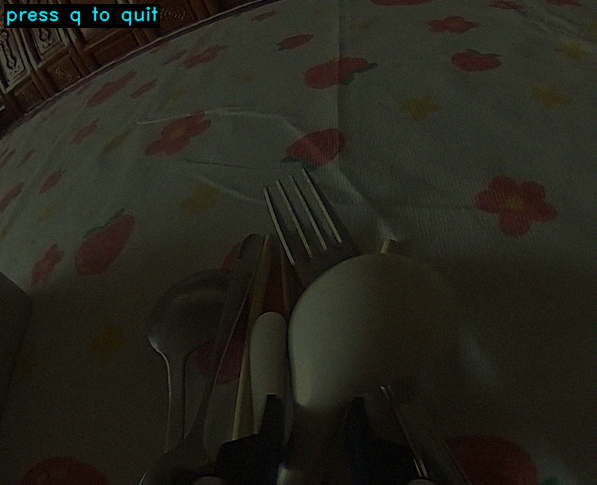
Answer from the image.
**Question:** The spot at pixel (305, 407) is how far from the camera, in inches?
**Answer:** 4.4

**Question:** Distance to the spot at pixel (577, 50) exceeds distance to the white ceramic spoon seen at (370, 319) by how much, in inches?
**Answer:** 4.6

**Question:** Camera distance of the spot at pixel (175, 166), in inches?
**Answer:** 10.4

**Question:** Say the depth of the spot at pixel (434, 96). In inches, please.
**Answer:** 8.9

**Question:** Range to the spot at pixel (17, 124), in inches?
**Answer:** 50.2

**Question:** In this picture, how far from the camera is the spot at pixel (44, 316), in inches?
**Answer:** 8.6

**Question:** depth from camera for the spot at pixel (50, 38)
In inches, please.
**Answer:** 44.9

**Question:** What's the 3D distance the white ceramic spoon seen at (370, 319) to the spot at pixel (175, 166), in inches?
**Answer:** 7.8

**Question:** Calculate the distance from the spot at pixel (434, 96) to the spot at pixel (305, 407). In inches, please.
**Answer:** 7.7

